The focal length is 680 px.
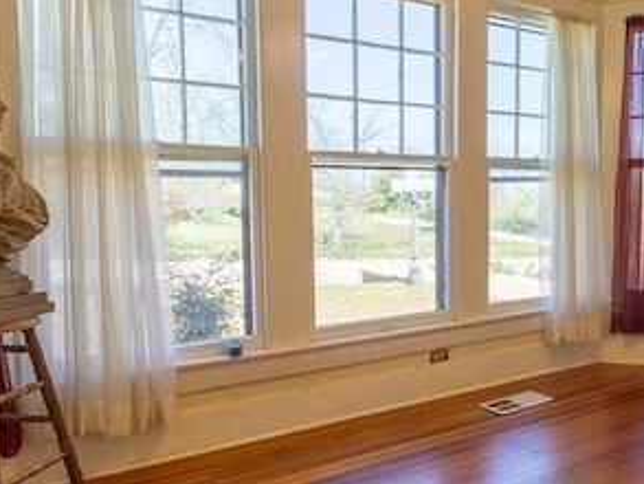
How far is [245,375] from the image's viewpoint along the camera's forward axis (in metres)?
3.21

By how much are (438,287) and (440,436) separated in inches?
36.6

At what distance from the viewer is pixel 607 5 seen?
4.18 m

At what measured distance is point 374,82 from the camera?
3.51 metres

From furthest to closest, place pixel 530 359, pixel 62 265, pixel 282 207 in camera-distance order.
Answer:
pixel 530 359 > pixel 282 207 > pixel 62 265

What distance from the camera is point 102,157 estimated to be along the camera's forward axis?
2.79m

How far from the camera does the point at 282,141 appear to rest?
10.6 feet

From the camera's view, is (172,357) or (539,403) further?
(539,403)

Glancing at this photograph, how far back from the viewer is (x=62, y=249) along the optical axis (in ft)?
9.03

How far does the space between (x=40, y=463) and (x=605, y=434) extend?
2397 millimetres

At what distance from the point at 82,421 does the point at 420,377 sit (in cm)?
169

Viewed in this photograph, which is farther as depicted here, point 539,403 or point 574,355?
point 574,355

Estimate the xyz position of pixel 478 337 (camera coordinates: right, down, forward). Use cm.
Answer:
(92, 56, 386)

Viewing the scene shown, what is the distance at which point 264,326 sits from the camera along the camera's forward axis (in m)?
3.26

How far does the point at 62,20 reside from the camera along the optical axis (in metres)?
2.72

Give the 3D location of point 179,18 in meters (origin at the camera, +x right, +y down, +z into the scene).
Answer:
(-0.58, -0.95, 3.06)

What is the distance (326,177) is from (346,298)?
624 millimetres

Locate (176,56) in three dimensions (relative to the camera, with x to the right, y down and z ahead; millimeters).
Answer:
(-587, -786, 3060)

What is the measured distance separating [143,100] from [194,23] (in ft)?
1.56

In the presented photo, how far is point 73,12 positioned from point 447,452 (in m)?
2.30

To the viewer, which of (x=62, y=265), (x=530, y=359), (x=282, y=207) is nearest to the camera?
(x=62, y=265)

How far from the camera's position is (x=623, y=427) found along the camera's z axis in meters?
3.08

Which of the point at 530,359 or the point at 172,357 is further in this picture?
the point at 530,359
